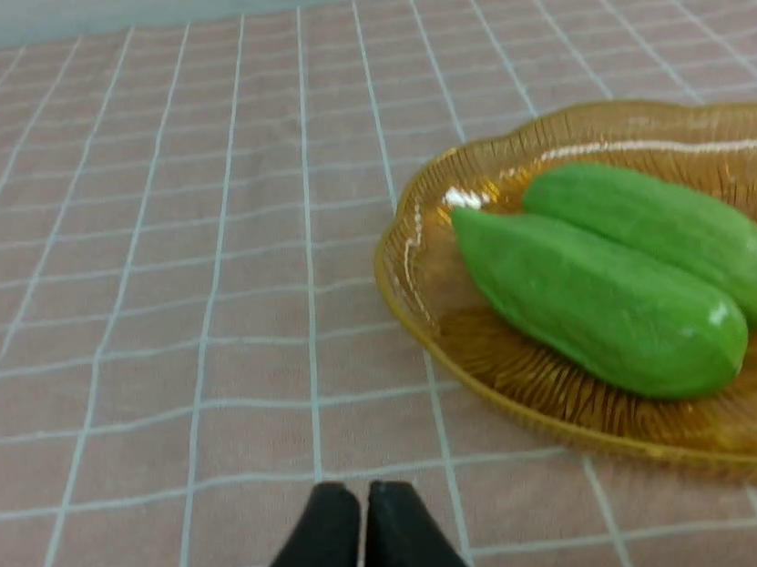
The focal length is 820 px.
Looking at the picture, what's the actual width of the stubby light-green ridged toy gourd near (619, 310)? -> ~46 millimeters
